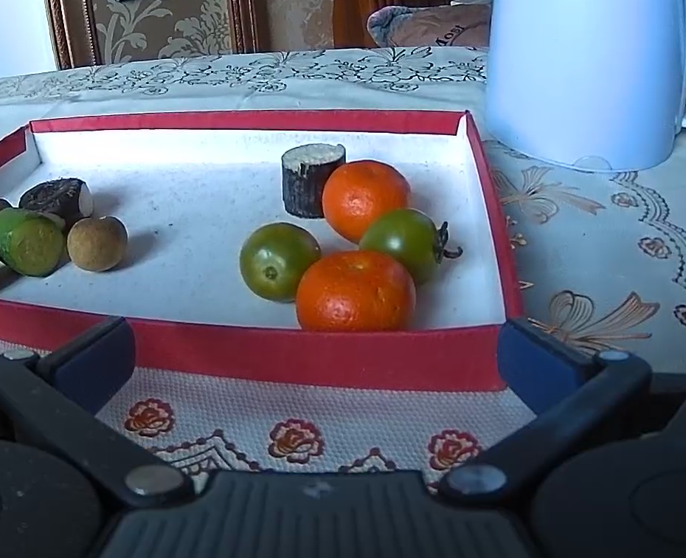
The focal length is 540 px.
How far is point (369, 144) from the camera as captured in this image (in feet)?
1.080

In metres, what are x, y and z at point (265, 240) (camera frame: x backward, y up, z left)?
(-0.220, 0.015, 0.031)

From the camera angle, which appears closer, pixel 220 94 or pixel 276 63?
pixel 220 94

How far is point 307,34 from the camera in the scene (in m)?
1.154

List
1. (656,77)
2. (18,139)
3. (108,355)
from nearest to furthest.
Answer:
(108,355) → (656,77) → (18,139)

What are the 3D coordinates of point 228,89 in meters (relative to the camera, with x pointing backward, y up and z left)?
(-0.481, 0.174, 0.106)

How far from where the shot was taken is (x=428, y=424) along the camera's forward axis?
0.182 meters

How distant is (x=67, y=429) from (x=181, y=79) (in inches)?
20.59

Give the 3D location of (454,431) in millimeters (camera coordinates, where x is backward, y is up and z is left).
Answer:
(-178, -52, -37)

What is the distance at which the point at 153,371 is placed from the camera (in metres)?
0.202

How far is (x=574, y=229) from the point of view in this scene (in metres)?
0.267

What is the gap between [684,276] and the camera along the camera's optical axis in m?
0.229

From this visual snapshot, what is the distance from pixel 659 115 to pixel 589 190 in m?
0.082

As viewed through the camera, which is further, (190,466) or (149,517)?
(190,466)

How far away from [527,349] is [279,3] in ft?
3.780

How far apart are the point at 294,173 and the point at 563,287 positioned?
140 mm

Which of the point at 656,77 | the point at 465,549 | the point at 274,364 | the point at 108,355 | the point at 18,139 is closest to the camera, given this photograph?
the point at 465,549

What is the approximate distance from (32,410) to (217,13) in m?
1.058

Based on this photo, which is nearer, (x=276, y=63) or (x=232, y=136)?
(x=232, y=136)

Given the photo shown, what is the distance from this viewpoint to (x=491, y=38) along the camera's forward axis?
0.352 m

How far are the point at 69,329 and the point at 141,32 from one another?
873mm

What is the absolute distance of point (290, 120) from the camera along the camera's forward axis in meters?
0.331

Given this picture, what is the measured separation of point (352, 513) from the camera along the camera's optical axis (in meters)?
0.056
